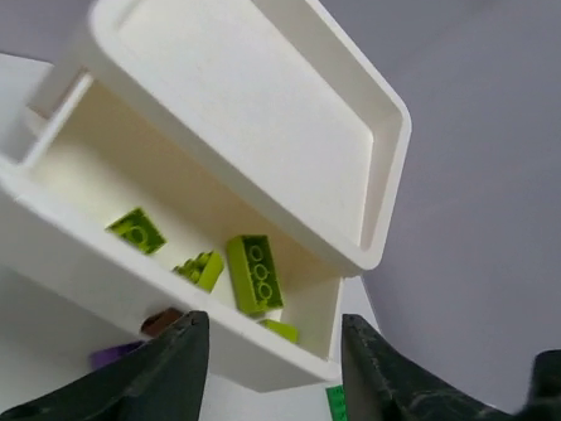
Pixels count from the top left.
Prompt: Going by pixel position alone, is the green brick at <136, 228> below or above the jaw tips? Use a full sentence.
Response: In the frame, the green brick at <136, 228> is above the jaw tips.

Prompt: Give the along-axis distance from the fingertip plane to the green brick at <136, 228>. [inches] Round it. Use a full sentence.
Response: Ignoring sideways offset, the green brick at <136, 228> is ahead of the fingertips along the gripper's pointing direction by 6 in.

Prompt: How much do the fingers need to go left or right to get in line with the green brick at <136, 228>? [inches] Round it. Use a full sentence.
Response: To line the gripper up with the green brick at <136, 228>, it needs to move 4 in to the left.

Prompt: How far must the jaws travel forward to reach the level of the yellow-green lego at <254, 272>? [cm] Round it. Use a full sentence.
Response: In the gripper's forward direction, the gap from the tips to the yellow-green lego at <254, 272> measures 17 cm.

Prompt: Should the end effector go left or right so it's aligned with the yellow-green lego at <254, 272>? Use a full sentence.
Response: The yellow-green lego at <254, 272> is positioned to the gripper's left.

